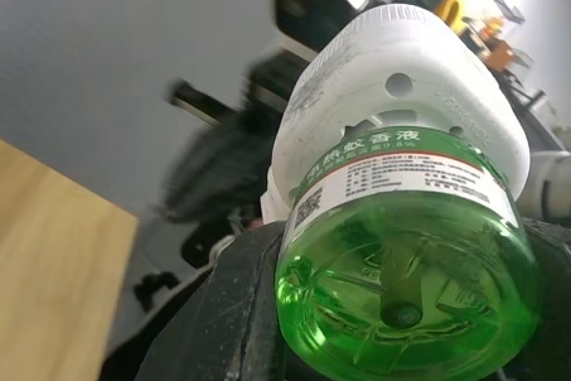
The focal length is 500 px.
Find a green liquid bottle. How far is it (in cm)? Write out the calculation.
Pixel: (407, 275)
Edge pixels: (280, 259), (533, 259)
Apparent span = 533 - 280 = 253 px
Real span ≈ 3.8 cm
Distance = focal length × real span / apparent span = 500 × 3.8 / 253 = 7.5 cm
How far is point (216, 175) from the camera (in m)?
0.215
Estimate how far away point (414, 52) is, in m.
0.108
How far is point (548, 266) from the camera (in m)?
0.078
